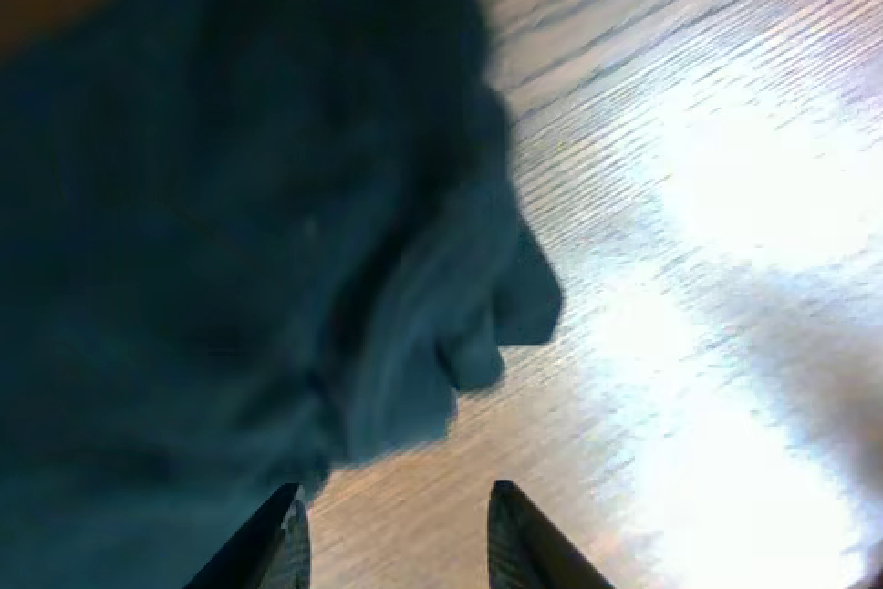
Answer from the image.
**Question:** Identify whether the end effector should move up or down in the wrist image to point at the navy garment at x=185, y=267.
**Answer:** up

**Question:** Camera view: the navy garment at x=185, y=267 left or right of the gripper?
**Answer:** left

**Question:** Along the approach axis, how far is the navy garment at x=185, y=267 ahead of the jaws?
**Answer:** 7.2 centimetres

